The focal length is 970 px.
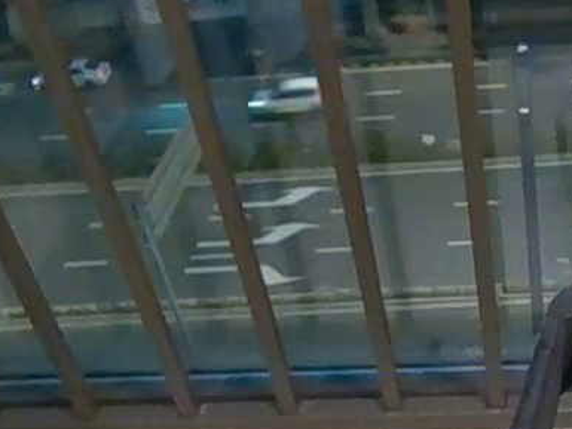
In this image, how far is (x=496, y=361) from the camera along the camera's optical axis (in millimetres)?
1092

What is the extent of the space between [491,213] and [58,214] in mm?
463

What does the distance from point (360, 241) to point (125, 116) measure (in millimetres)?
261

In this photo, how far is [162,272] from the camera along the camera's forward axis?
1150mm

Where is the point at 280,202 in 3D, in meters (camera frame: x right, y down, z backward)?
(-0.001, -0.012, -1.065)

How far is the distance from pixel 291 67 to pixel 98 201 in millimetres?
266

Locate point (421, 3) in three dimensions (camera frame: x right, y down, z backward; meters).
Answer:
(0.126, -0.193, -0.909)

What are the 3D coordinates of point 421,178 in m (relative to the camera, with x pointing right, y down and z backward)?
(0.141, -0.038, -1.010)

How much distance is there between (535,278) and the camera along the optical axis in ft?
3.43

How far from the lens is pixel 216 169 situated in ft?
3.45

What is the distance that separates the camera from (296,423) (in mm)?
1171

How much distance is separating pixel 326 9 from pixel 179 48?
148mm

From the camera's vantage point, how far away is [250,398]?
1.20 m

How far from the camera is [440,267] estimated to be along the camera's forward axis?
3.504 ft

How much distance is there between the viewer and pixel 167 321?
1.18 metres

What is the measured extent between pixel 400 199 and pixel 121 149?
0.29 metres

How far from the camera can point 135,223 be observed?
1.12m
